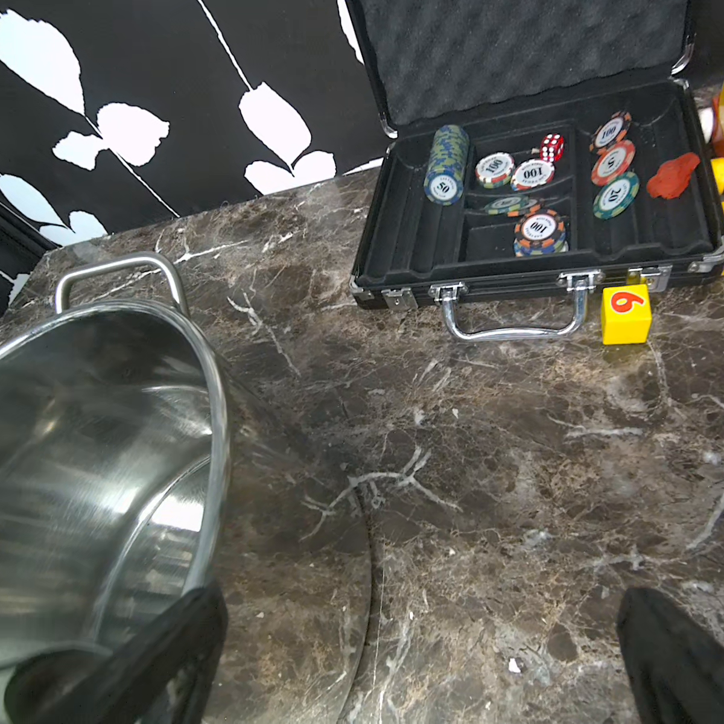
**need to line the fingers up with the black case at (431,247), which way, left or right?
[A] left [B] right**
B

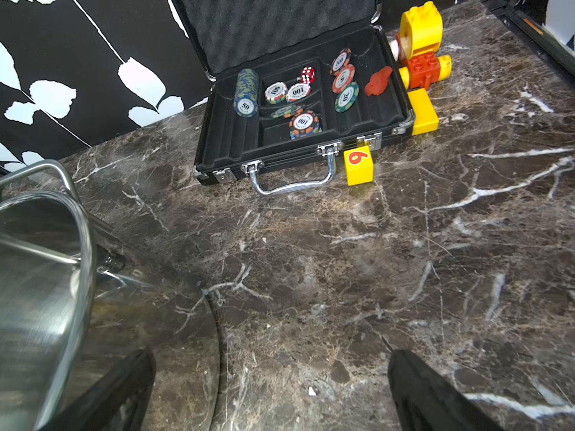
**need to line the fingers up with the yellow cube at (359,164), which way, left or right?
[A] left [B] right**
B

